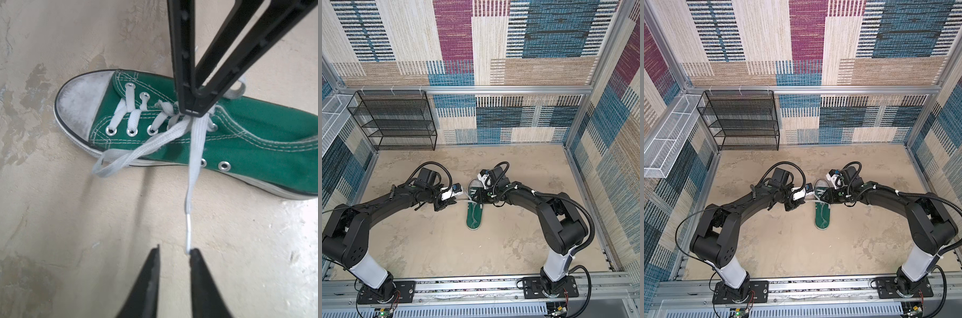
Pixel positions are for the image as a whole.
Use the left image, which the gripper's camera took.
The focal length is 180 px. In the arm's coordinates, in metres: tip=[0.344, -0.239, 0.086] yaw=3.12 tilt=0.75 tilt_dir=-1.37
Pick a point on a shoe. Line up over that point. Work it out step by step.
Shoe: at (262, 139)
Spot straight below the gripper: (189, 238)
Offset right in the picture ≈ 0.060 m
Offset up in the picture ≈ 0.067 m
Picture right, in the arm's axes = (cos(yaw), sin(yaw)) = (cos(3.12), sin(3.12)) = (-1.000, 0.022)
Picture up, in the arm's axes = (-sin(yaw), cos(yaw)) = (-0.022, -1.000)
Move = offset right × picture right + offset up × picture up = 0.060 × (-1.000, 0.022) + 0.067 × (-0.022, -1.000) = (-0.061, -0.066) m
New position = tip + move = (0.344, -0.239) + (-0.061, -0.066) = (0.283, -0.305) m
Length of the move = √((-0.061)² + (-0.066)²) = 0.090 m
Lined up already (within 0.02 m)? 0.090 ≥ 0.02, so no
